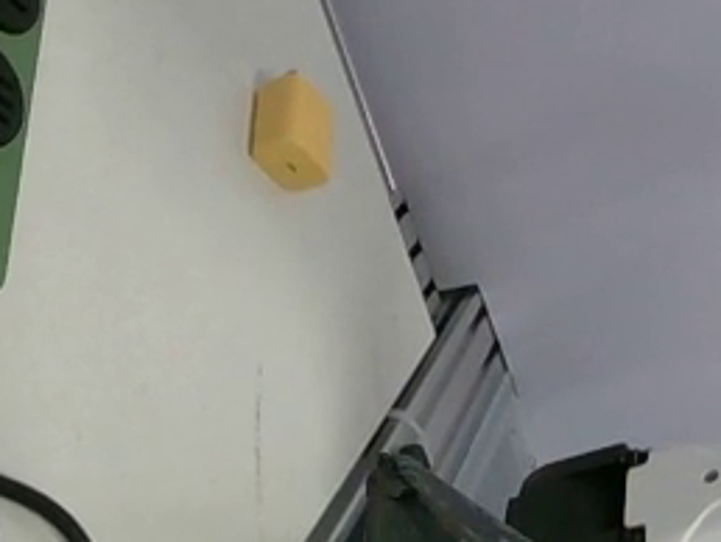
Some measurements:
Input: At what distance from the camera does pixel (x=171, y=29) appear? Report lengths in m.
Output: roughly 0.507 m
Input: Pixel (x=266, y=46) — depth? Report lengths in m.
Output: roughly 0.591 m
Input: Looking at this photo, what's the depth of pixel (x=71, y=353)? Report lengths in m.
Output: roughly 0.394 m
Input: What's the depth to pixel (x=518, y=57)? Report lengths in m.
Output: roughly 0.730 m
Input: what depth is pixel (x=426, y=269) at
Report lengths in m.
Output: roughly 0.777 m
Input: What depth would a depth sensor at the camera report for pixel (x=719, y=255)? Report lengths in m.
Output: roughly 0.745 m
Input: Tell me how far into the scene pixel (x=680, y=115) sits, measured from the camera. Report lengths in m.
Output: roughly 0.716 m
